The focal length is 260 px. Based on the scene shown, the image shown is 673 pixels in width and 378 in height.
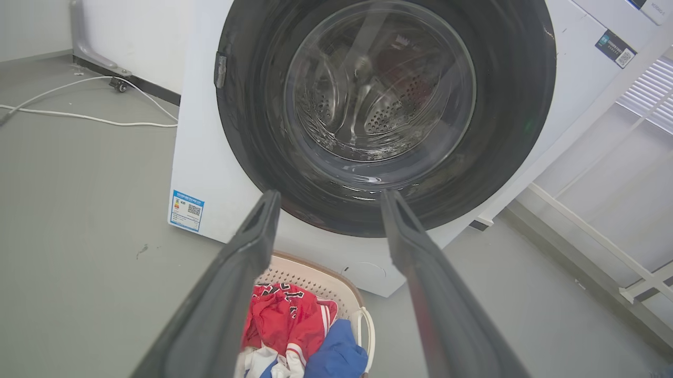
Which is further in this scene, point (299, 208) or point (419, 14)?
point (299, 208)

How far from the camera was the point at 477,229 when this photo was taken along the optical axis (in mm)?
1348

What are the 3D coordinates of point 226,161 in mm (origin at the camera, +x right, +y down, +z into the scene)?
(-212, -39, 503)

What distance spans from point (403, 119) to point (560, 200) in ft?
5.532

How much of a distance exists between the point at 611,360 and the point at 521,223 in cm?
77.3

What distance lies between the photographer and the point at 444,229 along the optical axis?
0.560 metres

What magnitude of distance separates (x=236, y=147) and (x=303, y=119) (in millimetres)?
127

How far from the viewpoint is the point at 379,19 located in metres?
0.365

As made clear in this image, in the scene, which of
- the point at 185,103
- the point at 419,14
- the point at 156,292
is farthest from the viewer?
the point at 156,292

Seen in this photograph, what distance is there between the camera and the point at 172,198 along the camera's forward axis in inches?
22.50

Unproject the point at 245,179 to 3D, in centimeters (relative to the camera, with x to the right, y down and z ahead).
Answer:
(-18.1, -0.5, 52.3)

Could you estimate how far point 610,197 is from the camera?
52.59 inches

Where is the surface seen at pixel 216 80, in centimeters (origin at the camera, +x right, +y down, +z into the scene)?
(-17.7, -15.2, 38.3)

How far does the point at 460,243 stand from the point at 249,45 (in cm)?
117.5

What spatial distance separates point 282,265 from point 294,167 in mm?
228

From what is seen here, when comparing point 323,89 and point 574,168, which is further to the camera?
point 574,168

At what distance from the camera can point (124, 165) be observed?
73.7 centimetres

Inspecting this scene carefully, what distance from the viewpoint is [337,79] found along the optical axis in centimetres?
43.5

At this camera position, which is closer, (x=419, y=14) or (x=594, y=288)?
(x=419, y=14)

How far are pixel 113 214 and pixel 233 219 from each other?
0.307m

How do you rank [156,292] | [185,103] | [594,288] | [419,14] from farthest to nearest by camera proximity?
[594,288]
[156,292]
[185,103]
[419,14]

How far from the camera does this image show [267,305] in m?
0.501

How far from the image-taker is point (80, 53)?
3.084ft
